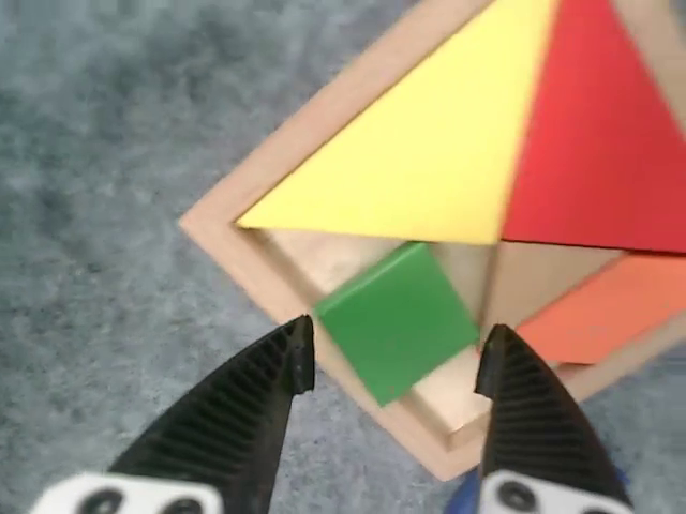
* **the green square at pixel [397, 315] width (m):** 0.037
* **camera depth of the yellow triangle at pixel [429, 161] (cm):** 12.3
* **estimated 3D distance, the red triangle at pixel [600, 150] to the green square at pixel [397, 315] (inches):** 2.6
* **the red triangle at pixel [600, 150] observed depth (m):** 0.122
